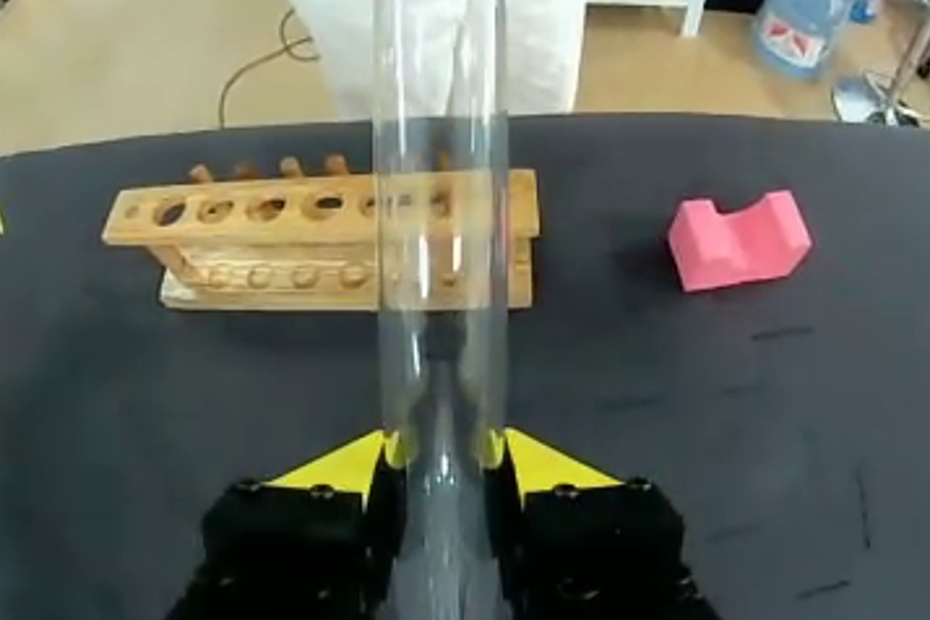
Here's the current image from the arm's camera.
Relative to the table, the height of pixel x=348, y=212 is 3.3 inches.
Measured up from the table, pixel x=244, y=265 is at 0.6 inches.
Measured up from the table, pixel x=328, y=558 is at 8.4 inches.
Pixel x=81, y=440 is 0.0 inches above the table.
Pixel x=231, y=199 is 3.3 inches above the table.
